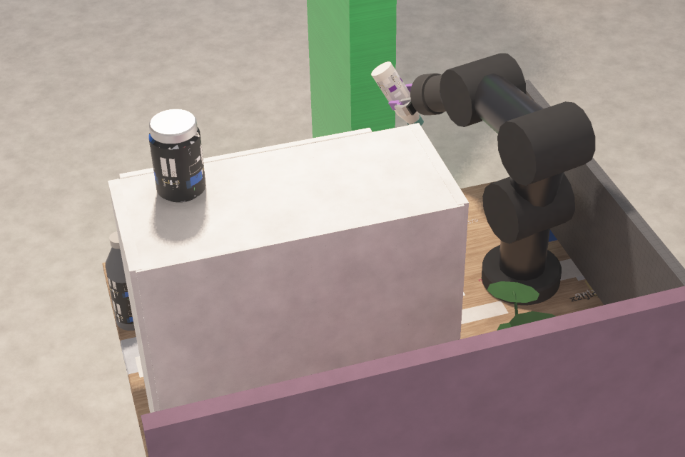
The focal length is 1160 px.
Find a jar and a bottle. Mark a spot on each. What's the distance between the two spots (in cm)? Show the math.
Jar: at (177, 156), depth ≈ 146.3 cm
Bottle: at (394, 88), depth ≈ 223.0 cm
Offset in the image plane ≈ 35.4 cm
Depth offset = 223.0 - 146.3 = 76.7 cm
Total distance = sqrt(offset in the image plane^2 + depth offset^2) = sqrt(35.4^2 + 76.7^2) = 84.5 cm
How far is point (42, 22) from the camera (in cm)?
440.8
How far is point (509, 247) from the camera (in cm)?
197.7
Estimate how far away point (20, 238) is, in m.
3.406
